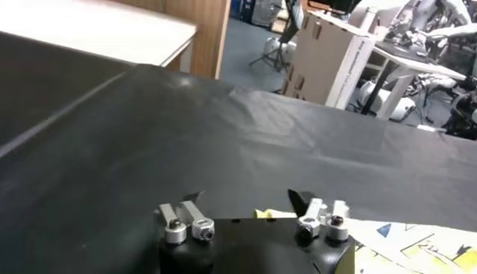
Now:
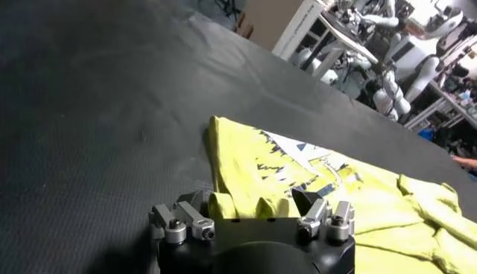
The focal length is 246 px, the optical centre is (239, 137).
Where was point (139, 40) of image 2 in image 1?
[178, 131]
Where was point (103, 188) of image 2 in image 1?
out of view
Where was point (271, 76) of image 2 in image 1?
[327, 133]
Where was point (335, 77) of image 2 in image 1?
[411, 103]
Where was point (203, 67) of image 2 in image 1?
[246, 143]
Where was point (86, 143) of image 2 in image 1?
out of view
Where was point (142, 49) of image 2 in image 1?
[180, 140]
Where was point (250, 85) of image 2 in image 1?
[302, 152]
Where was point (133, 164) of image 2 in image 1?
out of view
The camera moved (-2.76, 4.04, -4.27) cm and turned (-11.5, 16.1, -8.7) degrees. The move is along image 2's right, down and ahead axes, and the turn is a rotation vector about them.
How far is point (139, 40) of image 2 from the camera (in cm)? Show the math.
Same point in image 1: (178, 131)
Lens distortion: small
With the camera's turn undone = (178, 131) rotated by (11.5, -16.1, 8.7) degrees = (100, 60)
Parallax in x = 100 - 139 = -39 px
Pixels from centre = 100 - 239 = -139 px
Depth = (focal length * move right - pixels from centre * move ahead) / parallax = (246 * (-2.76) - (-139) * (-4.27)) / (-39) = (-678.96 - 593.53) / (-39) = -1272.49 / (-39) = 32.6 cm
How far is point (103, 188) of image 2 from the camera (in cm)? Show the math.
Same point in image 1: out of view, so can't triangulate
Depth by eye ~ 18.4 cm
